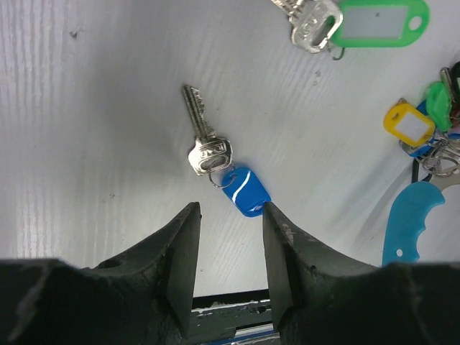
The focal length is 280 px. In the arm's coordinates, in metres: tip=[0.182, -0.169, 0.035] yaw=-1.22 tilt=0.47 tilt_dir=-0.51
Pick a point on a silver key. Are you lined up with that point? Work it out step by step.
Silver key: pixel (211, 154)
Where the gripper would land: (214, 181)
Error right in the picture ≈ -0.001 m
Error up in the picture ≈ 0.020 m
Picture right, in the arm's axes = (cos(yaw), sin(yaw)) = (cos(-1.22), sin(-1.22)) = (0.344, -0.939)
Picture up, in the arm's axes = (-sin(yaw), cos(yaw)) = (0.939, 0.344)
Move = error right × picture right + error up × picture up = -0.001 × (0.344, -0.939) + 0.020 × (0.939, 0.344) = (0.018, 0.008) m
Target = tip + move = (0.182, -0.169) + (0.018, 0.008) = (0.200, -0.161) m
Distance to move = √(0.018² + 0.008²) = 0.01970 m
Lined up (within 0.02 m)? 0.01970 < 0.02, so yes
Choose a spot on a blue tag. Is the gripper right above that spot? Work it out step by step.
Blue tag: pixel (246, 192)
Where the gripper would land: (214, 181)
Error right in the picture ≈ 0.020 m
Error up in the picture ≈ -0.010 m
Picture right, in the arm's axes = (cos(yaw), sin(yaw)) = (cos(-1.22), sin(-1.22)) = (0.344, -0.939)
Picture up, in the arm's axes = (-sin(yaw), cos(yaw)) = (0.939, 0.344)
Move = error right × picture right + error up × picture up = 0.020 × (0.344, -0.939) + (-0.010) × (0.939, 0.344) = (-0.003, -0.022) m
Target = tip + move = (0.182, -0.169) + (-0.003, -0.022) = (0.179, -0.191) m
Distance to move = √((-0.003)² + (-0.022)²) = 0.022 m
Lined up (within 0.02 m)? 0.022 ≥ 0.02, so no
